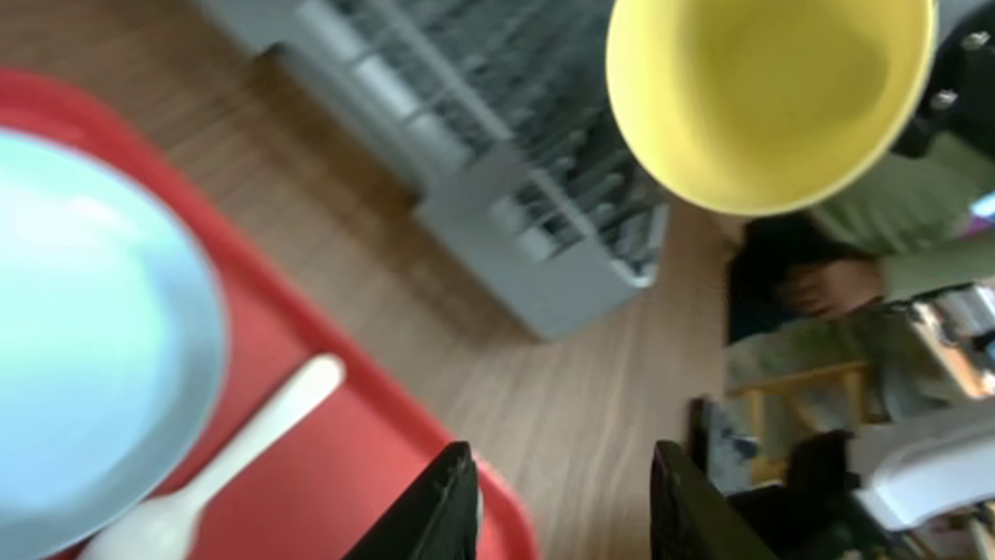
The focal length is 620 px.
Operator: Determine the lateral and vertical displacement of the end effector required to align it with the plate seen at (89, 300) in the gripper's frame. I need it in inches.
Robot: 8.8 inches left / 2.9 inches down
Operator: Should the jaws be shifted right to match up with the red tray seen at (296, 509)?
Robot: nope
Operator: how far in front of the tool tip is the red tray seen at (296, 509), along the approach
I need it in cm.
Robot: 15.4 centimeters
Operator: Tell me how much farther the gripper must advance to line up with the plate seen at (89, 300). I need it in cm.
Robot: 17.6 centimeters
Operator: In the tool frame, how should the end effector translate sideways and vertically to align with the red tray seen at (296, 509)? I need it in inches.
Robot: 5.4 inches left / 7.3 inches down
